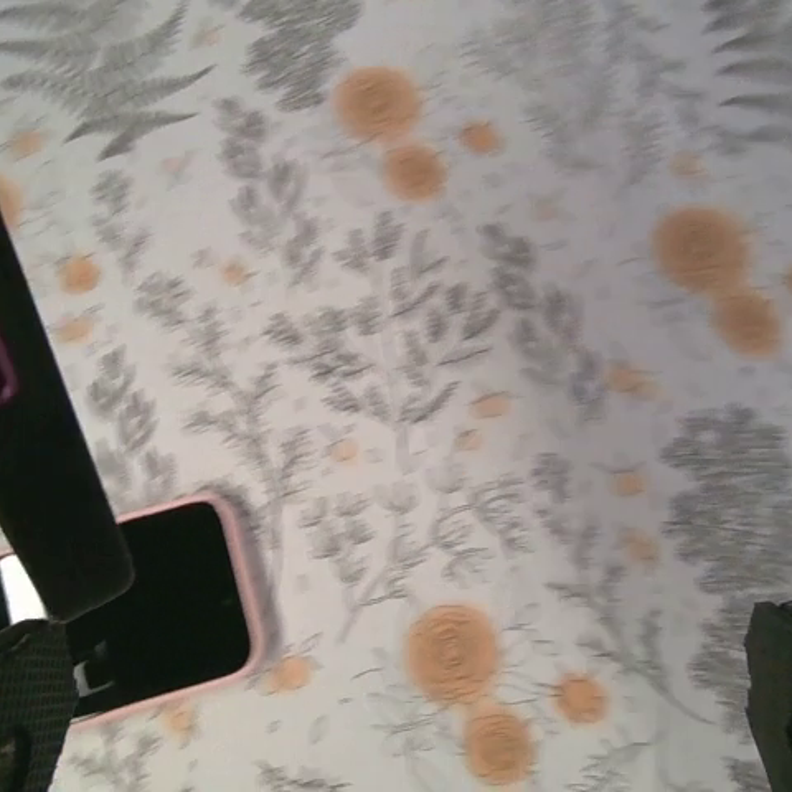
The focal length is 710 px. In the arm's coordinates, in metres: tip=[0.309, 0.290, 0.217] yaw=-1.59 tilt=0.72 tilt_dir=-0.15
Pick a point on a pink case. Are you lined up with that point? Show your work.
Pink case: pixel (213, 499)
Spot straight below the gripper: (367, 615)
Gap right in the image ≈ -0.064 m
Gap up in the image ≈ 0.046 m
Image right, in the arm's axes = (cos(yaw), sin(yaw)) = (cos(-1.59), sin(-1.59)) = (-0.019, -1.000)
Image up, in the arm's axes = (-sin(yaw), cos(yaw)) = (1.000, -0.019)
Move = gap right * image right + gap up * image up = -0.064 * (-0.019, -1.000) + 0.046 * (1.000, -0.019) = (0.047, 0.063) m
Goal = tip + move = (0.309, 0.290) + (0.047, 0.063) = (0.356, 0.353) m
Distance to move = sqrt(0.047^2 + 0.063^2) = 0.079 m
Lined up (within 0.02 m)? 0.079 >= 0.02, so no
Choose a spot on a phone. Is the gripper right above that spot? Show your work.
Phone: pixel (170, 639)
Spot straight below the gripper: (367, 615)
Gap right in the image ≈ -0.078 m
Gap up in the image ≈ -0.008 m
Image right, in the arm's axes = (cos(yaw), sin(yaw)) = (cos(-1.59), sin(-1.59)) = (-0.019, -1.000)
Image up, in the arm's axes = (-sin(yaw), cos(yaw)) = (1.000, -0.019)
Move = gap right * image right + gap up * image up = -0.078 * (-0.019, -1.000) + (-0.008) * (1.000, -0.019) = (-0.007, 0.078) m
Goal = tip + move = (0.309, 0.290) + (-0.007, 0.078) = (0.302, 0.368) m
Distance to move = sqrt((-0.007)^2 + 0.078^2) = 0.078 m
Lined up (within 0.02 m)? 0.078 >= 0.02, so no
